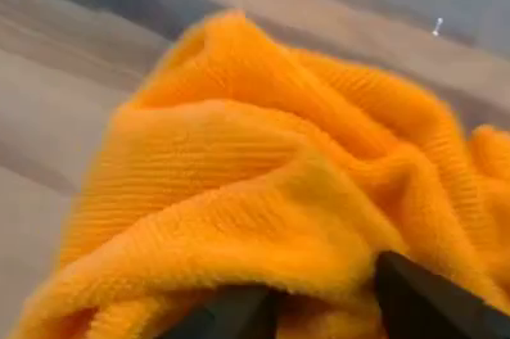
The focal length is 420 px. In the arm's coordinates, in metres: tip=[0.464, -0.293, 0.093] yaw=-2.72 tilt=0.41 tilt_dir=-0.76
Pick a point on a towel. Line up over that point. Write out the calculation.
Towel: at (288, 165)
Where the gripper would land: (334, 269)
Error right in the picture ≈ -0.009 m
Error up in the picture ≈ 0.026 m
Picture right, in the arm's axes = (cos(yaw), sin(yaw)) = (cos(-2.72), sin(-2.72)) = (-0.912, -0.409)
Picture up, in the arm's axes = (-sin(yaw), cos(yaw)) = (0.409, -0.912)
Move = error right * picture right + error up * picture up = -0.009 * (-0.912, -0.409) + 0.026 * (0.409, -0.912) = (0.019, -0.020) m
Target = tip + move = (0.464, -0.293) + (0.019, -0.020) = (0.483, -0.313) m
Distance to move = sqrt(0.019^2 + (-0.020)^2) = 0.028 m
Lined up to begin with (within 0.02 m)? 0.028 >= 0.02, so no
